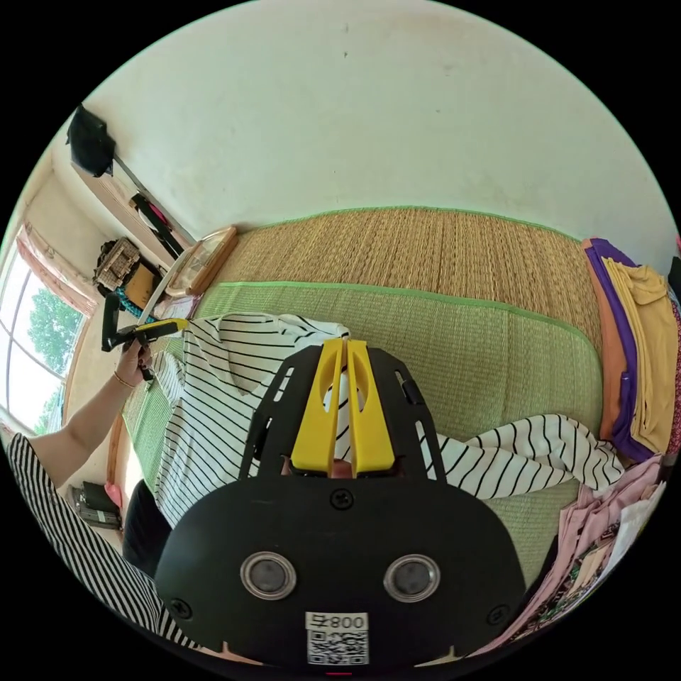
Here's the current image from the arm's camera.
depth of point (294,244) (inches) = 24
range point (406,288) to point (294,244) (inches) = 17
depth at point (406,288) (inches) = 15
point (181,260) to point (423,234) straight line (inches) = 49
